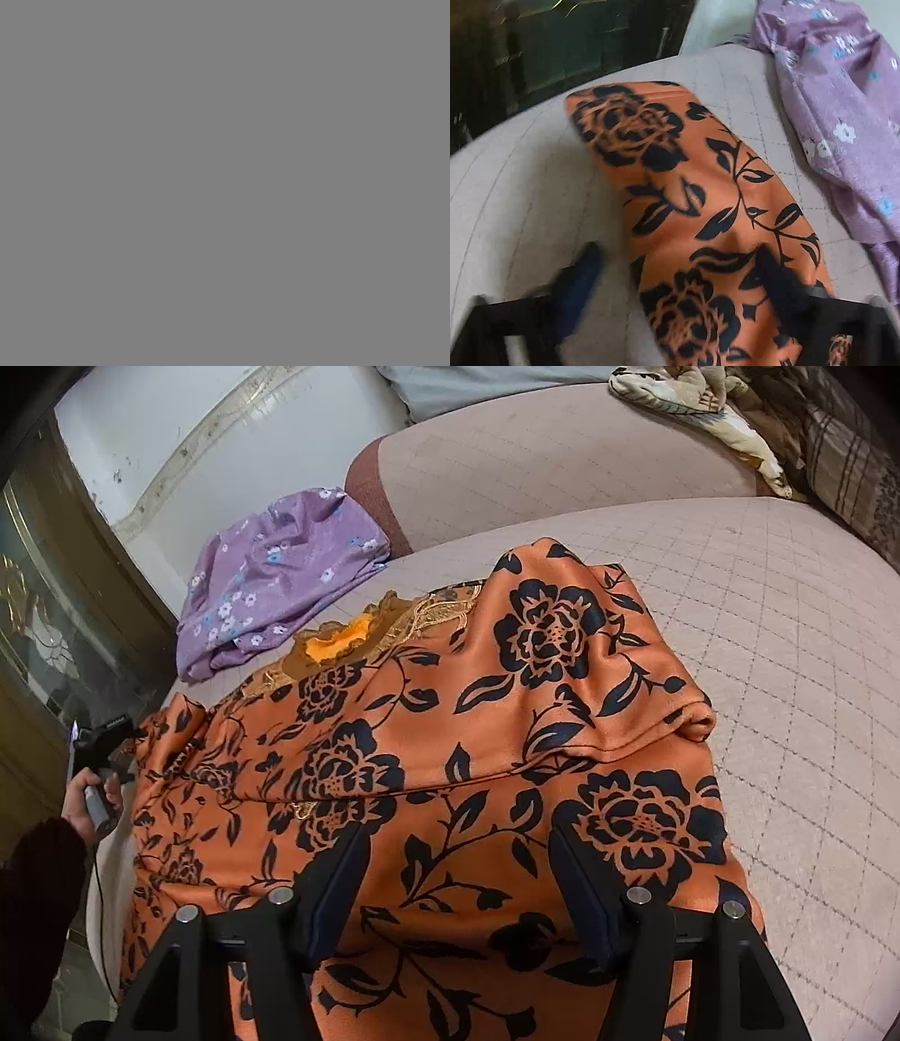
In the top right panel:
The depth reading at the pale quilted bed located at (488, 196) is 11.8 centimeters.
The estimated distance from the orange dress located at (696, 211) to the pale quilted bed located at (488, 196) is 13.8 centimeters.
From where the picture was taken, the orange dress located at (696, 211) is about 13.1 centimeters away.
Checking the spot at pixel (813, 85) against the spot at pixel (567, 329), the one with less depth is the spot at pixel (567, 329).
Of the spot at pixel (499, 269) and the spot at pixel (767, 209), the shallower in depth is the spot at pixel (499, 269).
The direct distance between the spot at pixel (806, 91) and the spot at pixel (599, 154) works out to 22.0 centimeters.
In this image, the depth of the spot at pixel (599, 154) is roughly 13.8 centimeters.
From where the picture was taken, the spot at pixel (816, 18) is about 27.6 centimeters away.
